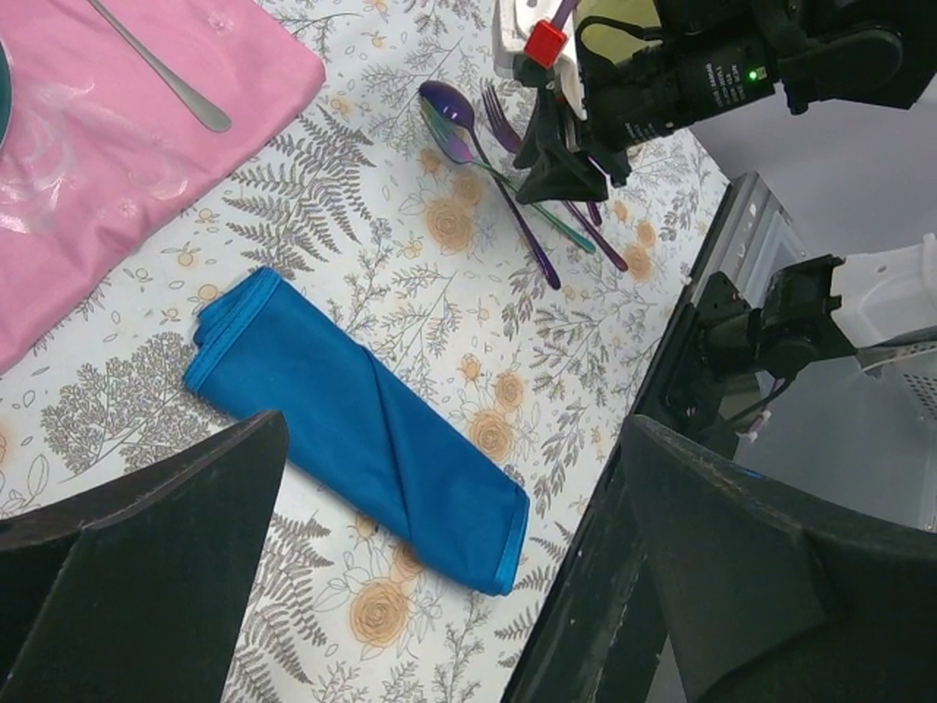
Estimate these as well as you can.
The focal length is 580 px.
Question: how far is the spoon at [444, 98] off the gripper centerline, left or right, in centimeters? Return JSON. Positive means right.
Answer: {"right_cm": -1}

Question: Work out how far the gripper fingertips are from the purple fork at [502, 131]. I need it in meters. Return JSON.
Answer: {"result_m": 0.43}

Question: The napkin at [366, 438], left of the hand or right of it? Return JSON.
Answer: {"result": "left"}

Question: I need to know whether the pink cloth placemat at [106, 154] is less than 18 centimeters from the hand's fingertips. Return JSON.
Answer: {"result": false}

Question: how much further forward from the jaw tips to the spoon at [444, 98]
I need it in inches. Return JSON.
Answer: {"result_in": 15}

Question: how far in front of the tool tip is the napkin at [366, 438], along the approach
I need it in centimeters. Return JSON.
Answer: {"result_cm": 11}

